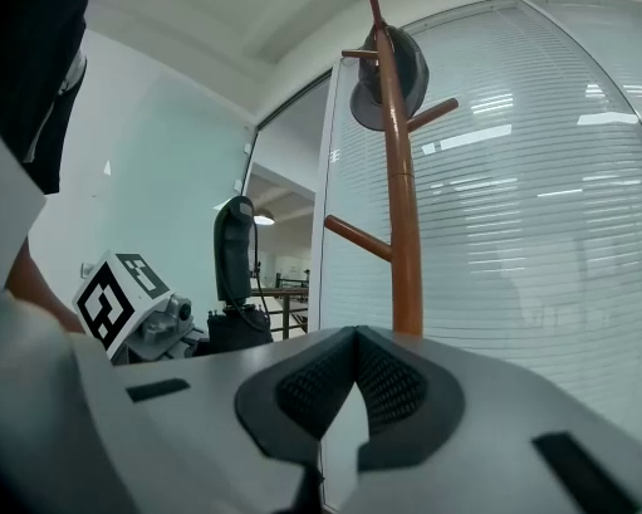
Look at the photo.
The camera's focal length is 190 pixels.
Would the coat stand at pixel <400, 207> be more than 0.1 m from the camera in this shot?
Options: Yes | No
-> Yes
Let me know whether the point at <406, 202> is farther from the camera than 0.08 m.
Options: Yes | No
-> Yes
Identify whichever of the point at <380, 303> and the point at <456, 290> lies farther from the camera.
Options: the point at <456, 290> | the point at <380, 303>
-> the point at <380, 303>
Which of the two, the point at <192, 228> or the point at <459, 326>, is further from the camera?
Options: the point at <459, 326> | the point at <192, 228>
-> the point at <192, 228>
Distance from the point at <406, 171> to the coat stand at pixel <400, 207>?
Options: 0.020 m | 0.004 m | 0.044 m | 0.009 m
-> 0.044 m
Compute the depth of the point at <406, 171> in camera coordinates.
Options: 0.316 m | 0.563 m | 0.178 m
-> 0.178 m
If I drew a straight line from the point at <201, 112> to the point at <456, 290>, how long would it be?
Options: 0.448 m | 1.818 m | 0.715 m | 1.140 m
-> 1.818 m
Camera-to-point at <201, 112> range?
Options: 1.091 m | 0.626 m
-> 1.091 m
